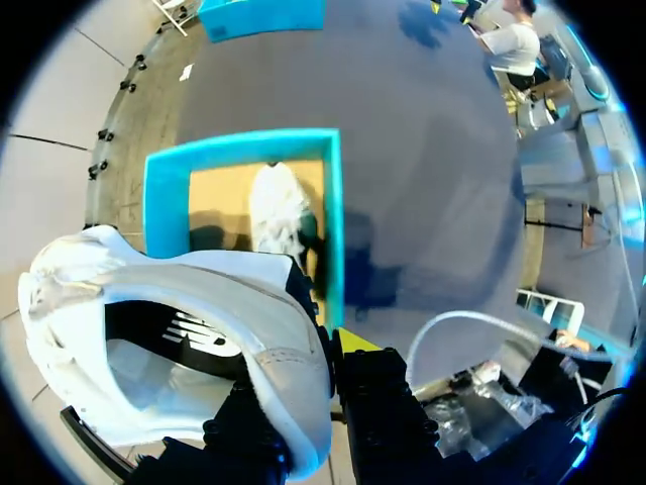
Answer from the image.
In this image, the depth of the surface at (379, 311) is roughly 44.2 cm.
Seen from the camera, the surface at (427, 223) lies at a depth of 42.4 cm.
The surface at (374, 104) lies at a distance from the surface at (314, 273) of about 38.5 cm.
The actual distance between the surface at (379, 311) and the surface at (233, 73) is close to 64.6 cm.
The distance from the camera to the surface at (314, 273) is 40.9 cm.
Measured from the camera, the surface at (178, 231) is 33.8 cm away.
